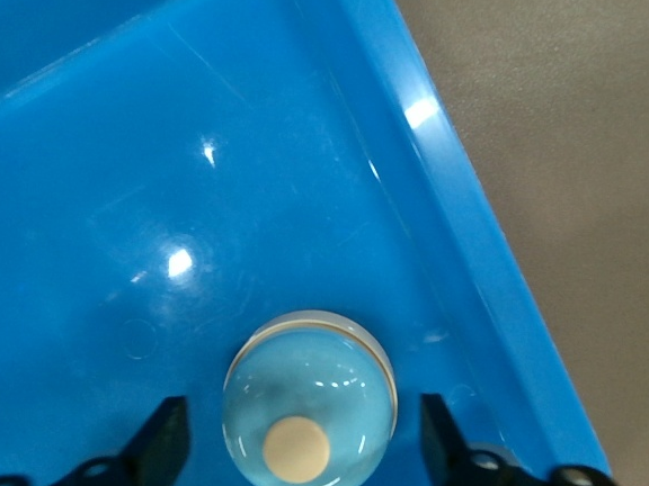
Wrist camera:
Taking the point at (327, 484) as the reference, the point at (397, 432) is farther away by 1.4 inches.
The point at (325, 194) sits 6.4 inches from the camera.
Comparing the point at (479, 308) with the point at (51, 411), the object at greater depth is the point at (51, 411).
In camera coordinates, the point at (150, 161) has a depth of 6.5 inches.
In camera coordinates, the point at (563, 151) has a depth of 6.2 inches.
The straight-line distance between the point at (51, 411) and the point at (150, 161) is 4.3 inches.
The estimated distance from the point at (327, 484) to the point at (563, 151) is 5.5 inches.
